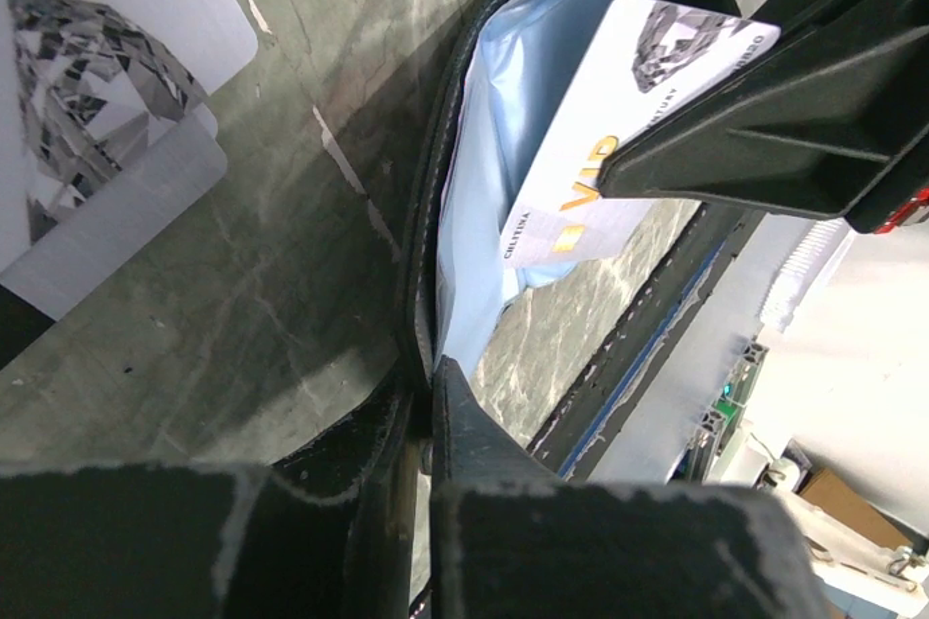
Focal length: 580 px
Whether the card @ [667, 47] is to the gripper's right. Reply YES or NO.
YES.
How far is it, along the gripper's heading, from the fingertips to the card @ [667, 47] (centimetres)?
Approx. 5.2 centimetres.
